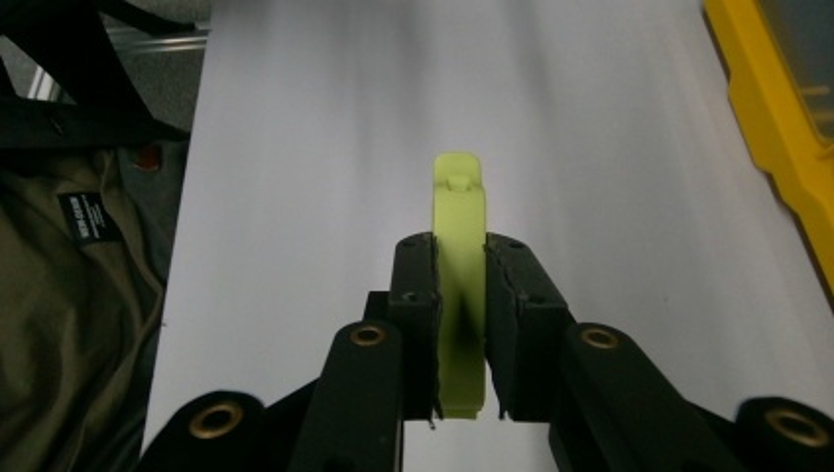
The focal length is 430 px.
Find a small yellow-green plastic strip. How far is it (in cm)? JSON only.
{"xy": [459, 229], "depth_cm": 8.7}
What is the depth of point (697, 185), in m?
0.232
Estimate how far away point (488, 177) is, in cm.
24.2
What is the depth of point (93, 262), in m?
0.316
